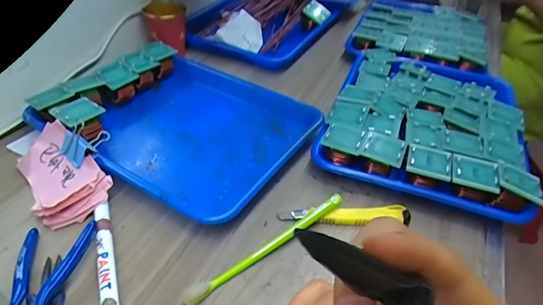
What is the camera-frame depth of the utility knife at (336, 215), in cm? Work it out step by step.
Edges: (277, 216), (410, 214)
Physical span across the line of sight ≈ 14.4 cm
Apparent span = √((410 - 277)² + (216 - 214)²) = 133 px
Focal length ≈ 380 px
Distance from the camera = focal length · physical span / apparent span = 380 · 14.4 / 133 = 41.1 cm
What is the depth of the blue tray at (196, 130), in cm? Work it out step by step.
Edges: (107, 105), (260, 189)
Physical span across the line of sight ≈ 23.3 cm
Apparent span = √((260 - 107)² + (189 - 105)²) = 175 px
Distance from the camera = focal length · physical span / apparent span = 380 · 23.3 / 175 = 50.6 cm
